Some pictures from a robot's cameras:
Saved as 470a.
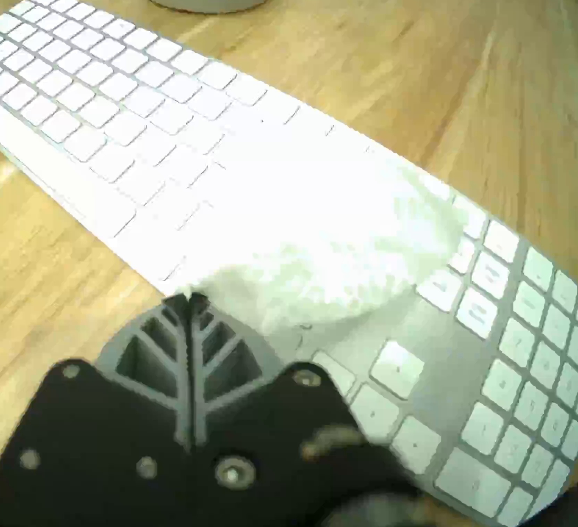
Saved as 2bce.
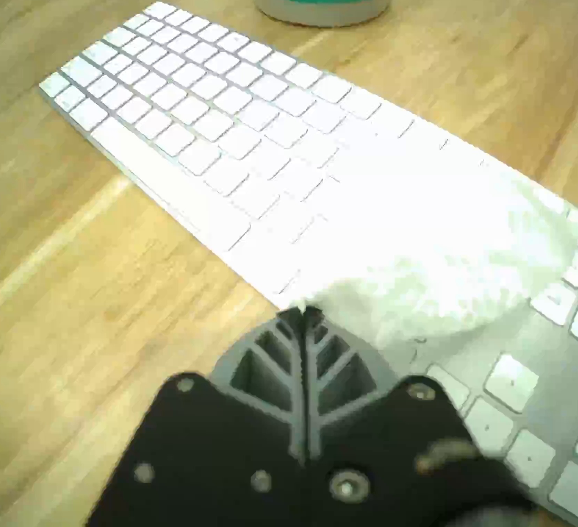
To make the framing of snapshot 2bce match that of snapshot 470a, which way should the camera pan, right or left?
right
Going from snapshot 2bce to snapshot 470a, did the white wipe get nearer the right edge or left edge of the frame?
left edge
